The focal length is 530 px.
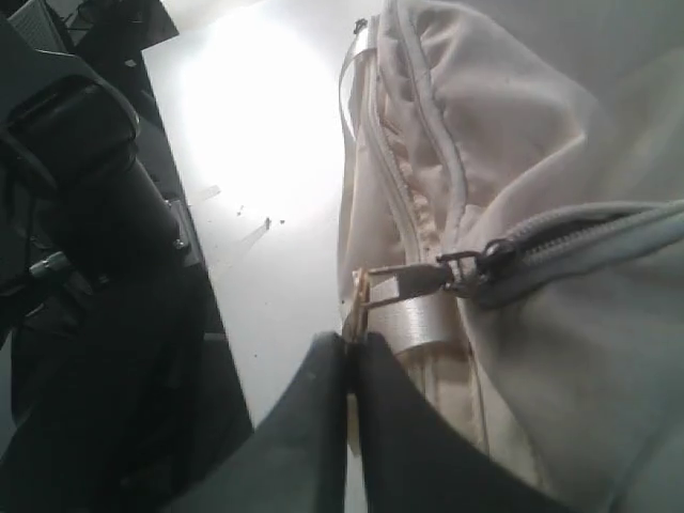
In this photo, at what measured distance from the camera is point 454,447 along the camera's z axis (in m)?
0.074

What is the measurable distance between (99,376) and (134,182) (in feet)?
0.550

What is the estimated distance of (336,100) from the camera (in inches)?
26.95

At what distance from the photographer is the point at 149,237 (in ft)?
1.615

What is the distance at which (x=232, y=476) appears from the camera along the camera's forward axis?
2.65 inches

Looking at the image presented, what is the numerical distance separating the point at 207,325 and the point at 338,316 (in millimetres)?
122

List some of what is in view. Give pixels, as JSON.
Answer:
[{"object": "slider", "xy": [470, 262]}]

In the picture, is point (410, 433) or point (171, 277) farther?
point (171, 277)

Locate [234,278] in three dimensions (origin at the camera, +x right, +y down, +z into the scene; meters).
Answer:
(-0.097, 0.041, 0.480)

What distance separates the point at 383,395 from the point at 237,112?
2.276 feet

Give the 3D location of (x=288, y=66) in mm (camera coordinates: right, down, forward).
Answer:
(-81, -255, 810)

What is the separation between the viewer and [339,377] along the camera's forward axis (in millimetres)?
97

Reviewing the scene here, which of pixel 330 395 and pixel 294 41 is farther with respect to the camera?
pixel 294 41

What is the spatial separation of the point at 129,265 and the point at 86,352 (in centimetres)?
8.4

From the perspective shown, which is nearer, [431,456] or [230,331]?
[431,456]

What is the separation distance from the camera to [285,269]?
470mm

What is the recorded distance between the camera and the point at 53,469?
38.5 centimetres

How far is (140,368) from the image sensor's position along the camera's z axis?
433mm
